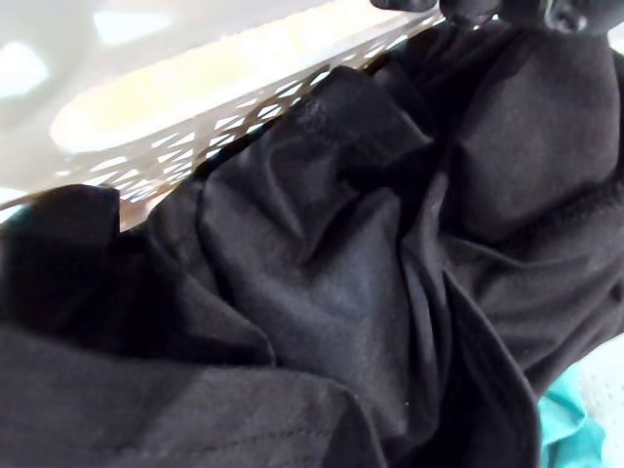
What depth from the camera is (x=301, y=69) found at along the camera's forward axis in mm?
71

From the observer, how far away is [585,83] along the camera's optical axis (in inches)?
3.04

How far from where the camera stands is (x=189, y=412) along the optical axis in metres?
0.042

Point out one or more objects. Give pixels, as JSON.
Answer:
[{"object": "black clothes", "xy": [341, 293]}]

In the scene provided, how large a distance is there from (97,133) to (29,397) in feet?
0.161

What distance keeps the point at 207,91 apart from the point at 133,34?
0.048 feet

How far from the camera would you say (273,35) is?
2.23 inches

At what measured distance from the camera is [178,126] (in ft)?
0.212

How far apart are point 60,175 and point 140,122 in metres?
0.019

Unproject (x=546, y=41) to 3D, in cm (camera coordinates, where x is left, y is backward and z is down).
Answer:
(-5.8, -7.7, -5.2)

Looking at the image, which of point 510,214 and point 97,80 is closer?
point 97,80

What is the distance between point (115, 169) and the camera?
0.237 ft

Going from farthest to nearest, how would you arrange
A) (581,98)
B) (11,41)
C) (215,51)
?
(581,98)
(215,51)
(11,41)

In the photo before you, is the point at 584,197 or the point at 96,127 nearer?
the point at 96,127

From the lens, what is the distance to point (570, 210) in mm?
89

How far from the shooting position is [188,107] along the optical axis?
0.207ft

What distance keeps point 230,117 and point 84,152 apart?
33 mm

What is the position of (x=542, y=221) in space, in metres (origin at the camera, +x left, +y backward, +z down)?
(-0.070, -0.093, -0.006)
